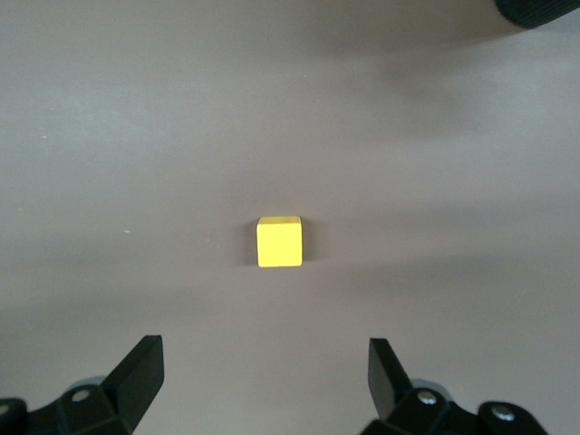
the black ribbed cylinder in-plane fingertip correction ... Right: 260 millimeters; up: 249 millimeters.
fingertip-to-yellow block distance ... 231 millimeters.
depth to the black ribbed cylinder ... 364 millimeters.
